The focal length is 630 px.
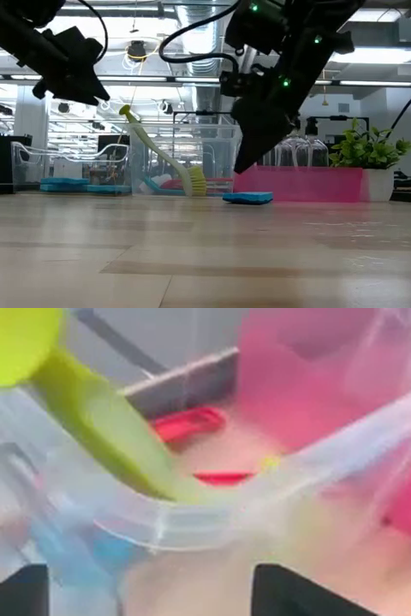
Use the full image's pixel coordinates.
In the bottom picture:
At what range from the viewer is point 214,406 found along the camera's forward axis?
1.518 ft

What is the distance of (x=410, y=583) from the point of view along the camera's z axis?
385 millimetres

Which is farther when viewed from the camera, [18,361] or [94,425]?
[94,425]

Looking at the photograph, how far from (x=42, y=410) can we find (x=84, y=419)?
2.6 centimetres

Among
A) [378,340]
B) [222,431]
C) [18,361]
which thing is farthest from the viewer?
[222,431]

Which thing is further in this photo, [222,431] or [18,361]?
[222,431]

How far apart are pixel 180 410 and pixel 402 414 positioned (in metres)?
0.221

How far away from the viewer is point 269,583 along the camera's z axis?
10.1 cm

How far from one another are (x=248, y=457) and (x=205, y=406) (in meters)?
0.050

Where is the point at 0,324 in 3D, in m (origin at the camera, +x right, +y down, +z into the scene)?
(-0.052, -0.035, 0.155)

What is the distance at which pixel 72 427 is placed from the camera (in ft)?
0.594

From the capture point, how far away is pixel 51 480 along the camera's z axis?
0.617 feet

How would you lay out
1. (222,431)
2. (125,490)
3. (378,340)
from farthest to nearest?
(222,431), (378,340), (125,490)

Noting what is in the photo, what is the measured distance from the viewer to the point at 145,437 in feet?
0.645

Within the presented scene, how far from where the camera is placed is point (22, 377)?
148 mm

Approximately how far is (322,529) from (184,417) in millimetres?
140

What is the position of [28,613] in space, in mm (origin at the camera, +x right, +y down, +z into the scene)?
(-24, 21, 83)

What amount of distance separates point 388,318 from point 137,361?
5.68 inches

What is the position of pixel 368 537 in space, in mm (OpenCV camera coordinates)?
(98, 46, 407)

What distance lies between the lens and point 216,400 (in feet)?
1.522

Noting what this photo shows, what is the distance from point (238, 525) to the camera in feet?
0.603

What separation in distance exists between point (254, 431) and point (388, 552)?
0.121m
